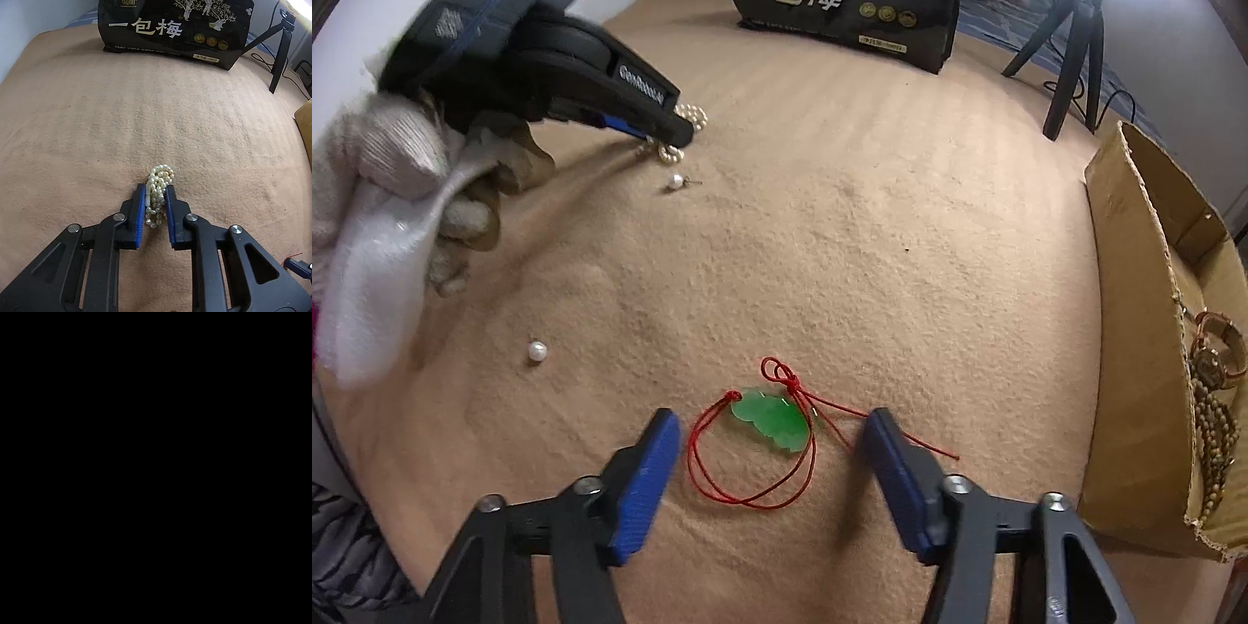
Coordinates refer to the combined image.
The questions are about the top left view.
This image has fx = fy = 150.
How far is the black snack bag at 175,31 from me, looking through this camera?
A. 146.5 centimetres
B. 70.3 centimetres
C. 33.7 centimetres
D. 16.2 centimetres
D
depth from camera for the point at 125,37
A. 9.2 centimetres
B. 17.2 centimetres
B
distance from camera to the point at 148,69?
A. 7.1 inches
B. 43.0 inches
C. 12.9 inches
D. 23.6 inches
A
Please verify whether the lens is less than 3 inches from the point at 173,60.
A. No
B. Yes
A
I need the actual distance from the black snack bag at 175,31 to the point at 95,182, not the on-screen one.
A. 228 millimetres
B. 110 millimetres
A
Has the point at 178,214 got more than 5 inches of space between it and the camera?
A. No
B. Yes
A
